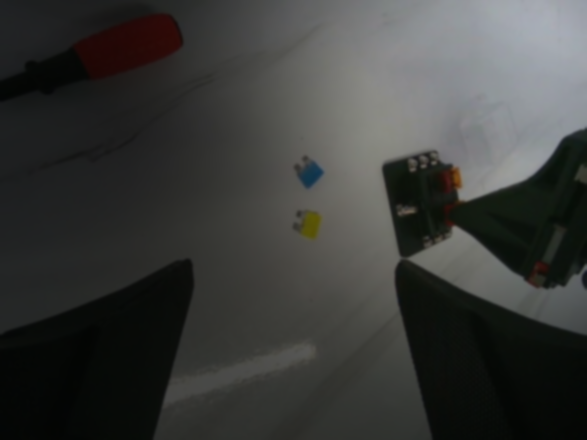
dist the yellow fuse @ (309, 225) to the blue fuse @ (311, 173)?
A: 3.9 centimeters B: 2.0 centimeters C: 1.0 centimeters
A
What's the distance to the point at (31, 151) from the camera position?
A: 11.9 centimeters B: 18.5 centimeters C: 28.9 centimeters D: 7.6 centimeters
B
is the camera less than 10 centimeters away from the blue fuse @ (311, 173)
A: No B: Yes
A
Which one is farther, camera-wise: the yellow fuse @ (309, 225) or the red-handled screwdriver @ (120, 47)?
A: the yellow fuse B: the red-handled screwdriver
A
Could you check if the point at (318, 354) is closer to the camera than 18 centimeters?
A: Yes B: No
B
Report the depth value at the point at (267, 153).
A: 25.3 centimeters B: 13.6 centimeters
A
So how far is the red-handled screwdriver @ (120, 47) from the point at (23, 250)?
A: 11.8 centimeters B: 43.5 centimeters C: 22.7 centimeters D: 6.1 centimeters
A
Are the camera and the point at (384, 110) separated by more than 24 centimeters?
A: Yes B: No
A
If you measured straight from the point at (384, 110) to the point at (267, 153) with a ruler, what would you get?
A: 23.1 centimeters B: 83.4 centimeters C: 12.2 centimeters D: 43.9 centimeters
C
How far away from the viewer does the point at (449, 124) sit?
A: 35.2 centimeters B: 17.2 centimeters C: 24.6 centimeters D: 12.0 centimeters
A
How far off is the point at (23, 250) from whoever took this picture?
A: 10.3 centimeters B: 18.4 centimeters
B
